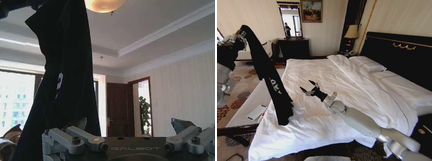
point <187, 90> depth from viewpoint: 3.59 meters
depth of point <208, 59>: 3.29 meters
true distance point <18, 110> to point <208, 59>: 4.06 meters
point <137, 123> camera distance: 4.93 meters
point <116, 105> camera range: 4.95 meters
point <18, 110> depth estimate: 3.99 meters
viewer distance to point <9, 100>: 3.96 meters
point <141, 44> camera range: 3.53 meters
